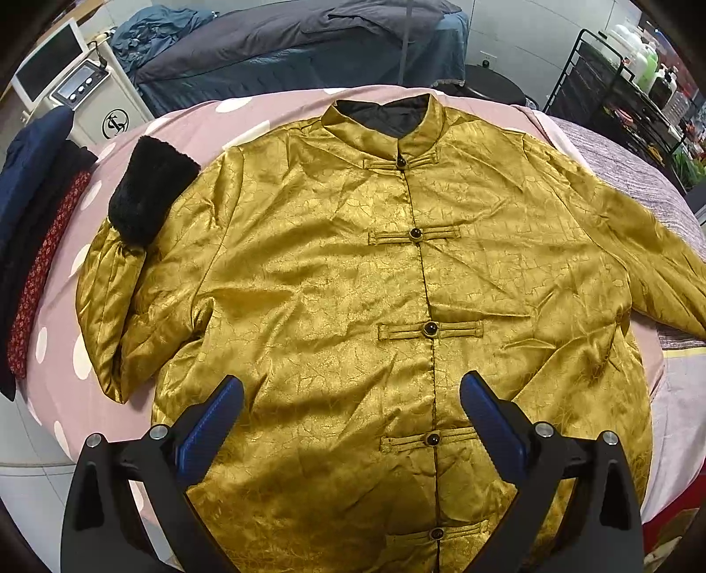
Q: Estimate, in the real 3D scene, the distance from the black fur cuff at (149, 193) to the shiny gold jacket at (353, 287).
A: A straight line from the black fur cuff at (149, 193) to the shiny gold jacket at (353, 287) would be 24.0 cm long.
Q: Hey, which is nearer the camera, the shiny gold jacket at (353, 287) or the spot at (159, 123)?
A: Of the shiny gold jacket at (353, 287) and the spot at (159, 123), the one in front from the camera's view is the shiny gold jacket at (353, 287).
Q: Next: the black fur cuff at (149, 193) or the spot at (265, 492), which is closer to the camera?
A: Comparing the black fur cuff at (149, 193) with the spot at (265, 492), the nearer to the camera is the spot at (265, 492).
